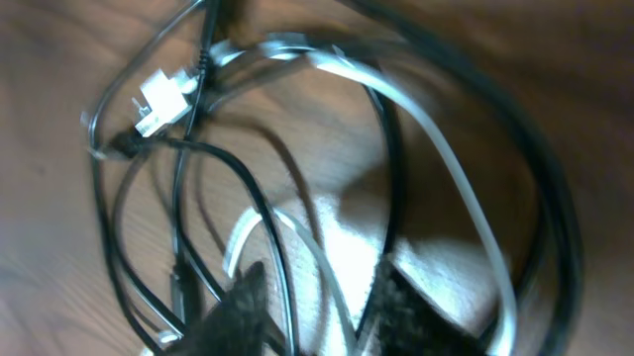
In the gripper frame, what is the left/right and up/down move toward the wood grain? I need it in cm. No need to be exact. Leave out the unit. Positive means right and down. +6, -7
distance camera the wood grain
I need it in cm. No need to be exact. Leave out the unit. 8
